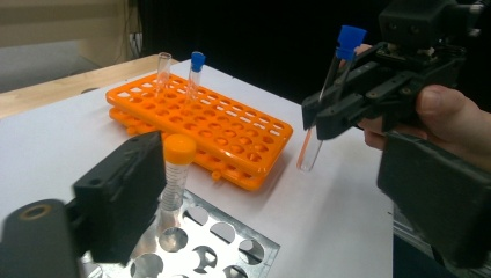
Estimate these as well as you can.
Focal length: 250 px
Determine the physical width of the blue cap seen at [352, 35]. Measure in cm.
1.4 centimeters
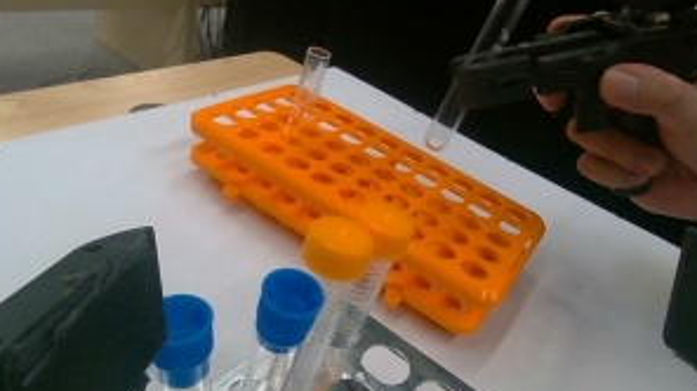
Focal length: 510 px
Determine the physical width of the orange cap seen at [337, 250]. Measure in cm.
2.1 centimeters
